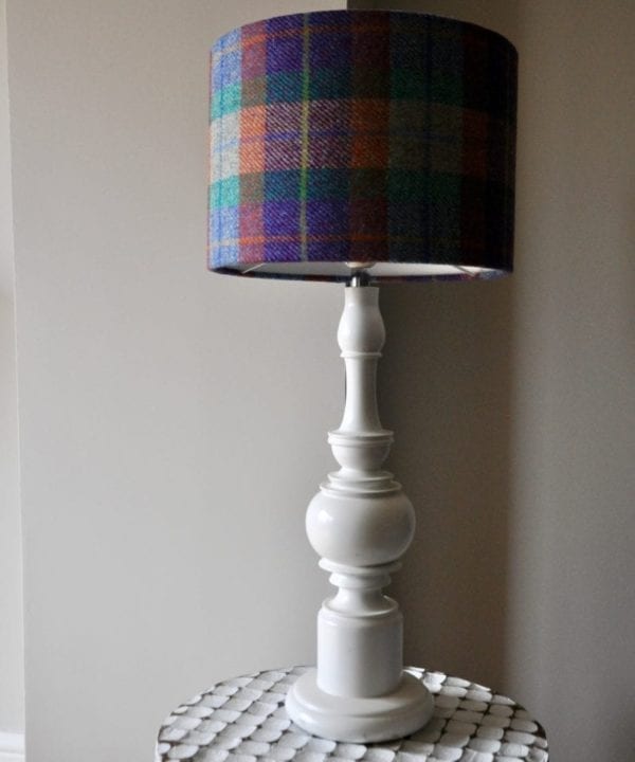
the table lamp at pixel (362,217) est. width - 0.9 ft
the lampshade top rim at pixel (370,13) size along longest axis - 0.9 ft
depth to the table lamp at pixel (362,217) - 4.2 ft
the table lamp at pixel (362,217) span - 2.2 ft
